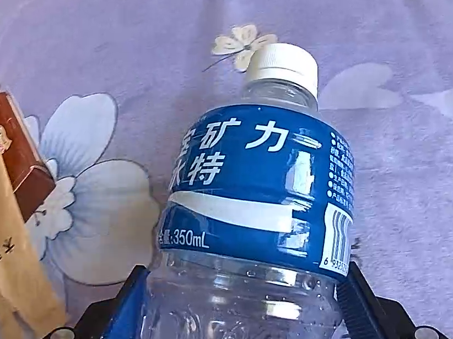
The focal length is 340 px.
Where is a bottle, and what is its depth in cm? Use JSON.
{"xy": [242, 318], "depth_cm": 8.8}
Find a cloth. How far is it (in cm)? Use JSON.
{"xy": [132, 22], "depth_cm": 21.9}
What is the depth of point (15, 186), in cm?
15.5
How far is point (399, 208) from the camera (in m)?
0.140
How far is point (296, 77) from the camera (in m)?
0.120
